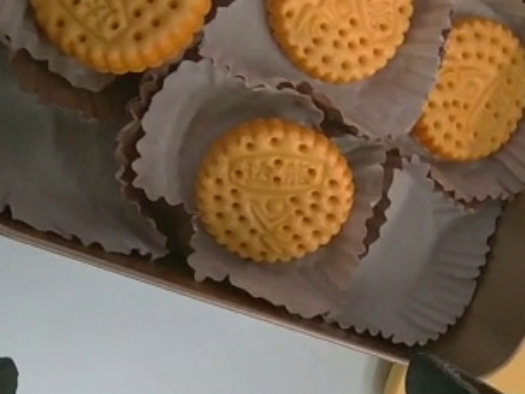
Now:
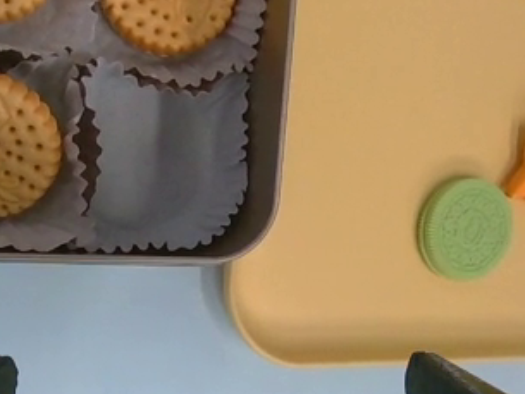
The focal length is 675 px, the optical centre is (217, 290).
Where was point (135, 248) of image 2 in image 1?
[360, 329]
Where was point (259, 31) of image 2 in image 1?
out of view
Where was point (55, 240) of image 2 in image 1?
[312, 307]
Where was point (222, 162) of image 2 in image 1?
[453, 273]
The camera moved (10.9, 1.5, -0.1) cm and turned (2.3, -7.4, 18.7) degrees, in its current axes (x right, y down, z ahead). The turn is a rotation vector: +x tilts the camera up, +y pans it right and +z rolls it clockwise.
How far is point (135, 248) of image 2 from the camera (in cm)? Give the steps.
In image 1: (360, 329)
Lens distortion: small
Corrected for the turn = (360, 329) rotated by (-2.3, 7.4, -18.7) degrees = (463, 293)
Shift in x = 463 - 135 = 328 px
Pixels from centre = 463 - 217 = 246 px
Depth = (focal length * move right - pixels from centre * move ahead) / shift = (675 * 10.9 - 246 * (-0.1)) / 328 = (7357.5 - (-24.6)) / 328 = 7382.1 / 328 = 22.5 cm
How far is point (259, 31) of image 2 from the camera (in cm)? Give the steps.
In image 1: out of view, so can't triangulate
Depth by eye: about 22.6 cm
